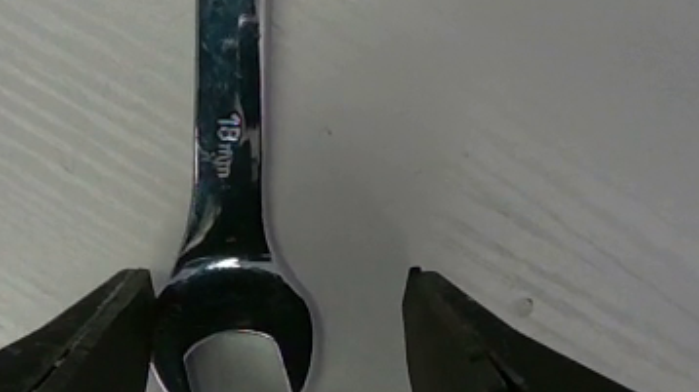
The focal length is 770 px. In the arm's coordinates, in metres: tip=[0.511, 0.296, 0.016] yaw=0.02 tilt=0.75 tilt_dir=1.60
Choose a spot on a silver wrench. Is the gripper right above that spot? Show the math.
Silver wrench: pixel (237, 104)
Spot straight below the gripper: (274, 284)
Gap right in the image ≈ -0.006 m
Gap up in the image ≈ 0.035 m
Image right, in the arm's axes = (cos(yaw), sin(yaw)) = (cos(0.02), sin(0.02)) = (1.000, 0.020)
Image up, in the arm's axes = (-sin(yaw), cos(yaw)) = (-0.020, 1.000)
Move = gap right × image right + gap up × image up = -0.006 × (1.000, 0.020) + 0.035 × (-0.020, 1.000) = (-0.007, 0.035) m
Target = tip + move = (0.511, 0.296) + (-0.007, 0.035) = (0.504, 0.331) m
Length of the move = √((-0.007)² + 0.035²) = 0.036 m
Lined up (within 0.02 m)? 0.036 ≥ 0.02, so no
